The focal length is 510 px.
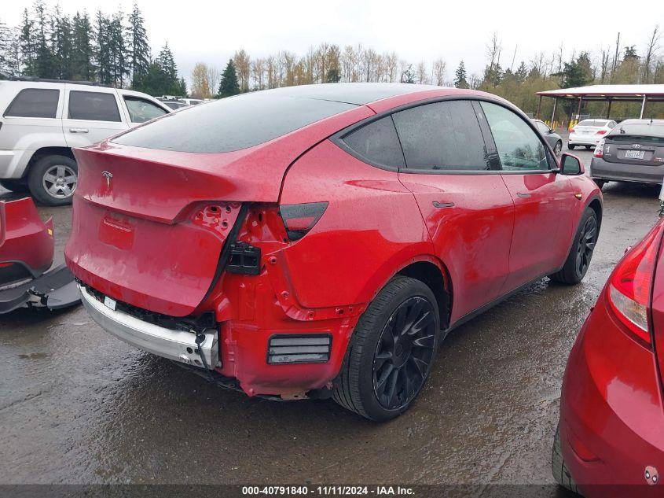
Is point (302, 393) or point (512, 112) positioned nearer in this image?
point (302, 393)

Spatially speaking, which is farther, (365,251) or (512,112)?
(512,112)

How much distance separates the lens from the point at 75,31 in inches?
2707

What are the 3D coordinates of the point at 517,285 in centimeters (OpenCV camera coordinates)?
(130, 25, 360)

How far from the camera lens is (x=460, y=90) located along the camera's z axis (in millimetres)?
3316

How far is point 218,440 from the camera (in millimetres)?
2484

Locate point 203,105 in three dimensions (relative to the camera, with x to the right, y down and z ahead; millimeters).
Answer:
(-820, -915, 3275)

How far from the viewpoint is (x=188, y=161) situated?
2.21 meters

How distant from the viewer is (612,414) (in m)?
1.56

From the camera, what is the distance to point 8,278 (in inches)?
153

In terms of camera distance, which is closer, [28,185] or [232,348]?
[232,348]

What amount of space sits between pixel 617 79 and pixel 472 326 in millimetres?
60392

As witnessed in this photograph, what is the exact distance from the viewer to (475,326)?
12.5ft

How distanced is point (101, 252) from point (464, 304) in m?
1.99

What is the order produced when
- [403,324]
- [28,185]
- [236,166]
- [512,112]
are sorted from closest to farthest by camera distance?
[236,166] < [403,324] < [512,112] < [28,185]

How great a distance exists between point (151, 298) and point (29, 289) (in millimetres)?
2065

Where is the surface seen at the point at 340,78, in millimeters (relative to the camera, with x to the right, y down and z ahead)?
(1150, -22684, 68500)

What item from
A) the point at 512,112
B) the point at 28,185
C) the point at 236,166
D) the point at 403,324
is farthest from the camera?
the point at 28,185

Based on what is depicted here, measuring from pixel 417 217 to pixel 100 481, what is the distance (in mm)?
1851

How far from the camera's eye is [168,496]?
84.2 inches

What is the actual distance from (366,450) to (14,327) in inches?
108

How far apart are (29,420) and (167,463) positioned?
854 mm

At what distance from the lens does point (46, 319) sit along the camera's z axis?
3.82 metres
